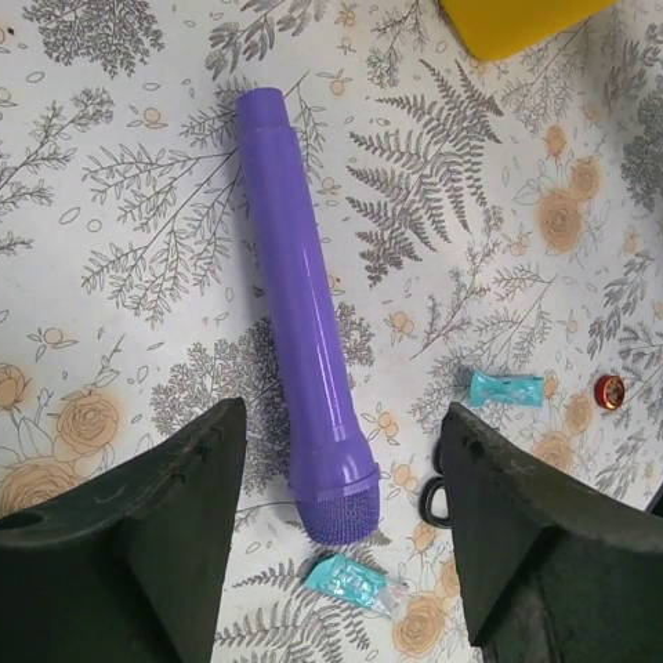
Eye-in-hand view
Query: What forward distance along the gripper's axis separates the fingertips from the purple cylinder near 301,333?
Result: The along-axis distance from the fingertips to the purple cylinder near 301,333 works out to 11.2 cm.
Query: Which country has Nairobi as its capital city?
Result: Nairobi is the capital city of Kenya.
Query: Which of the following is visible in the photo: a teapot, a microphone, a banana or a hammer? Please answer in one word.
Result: Microphone
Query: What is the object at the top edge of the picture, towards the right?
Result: It is a yellow object with a smooth surface and a rounded corner, only partly in view.
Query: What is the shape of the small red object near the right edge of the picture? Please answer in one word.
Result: Round
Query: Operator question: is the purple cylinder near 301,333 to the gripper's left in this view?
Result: Yes
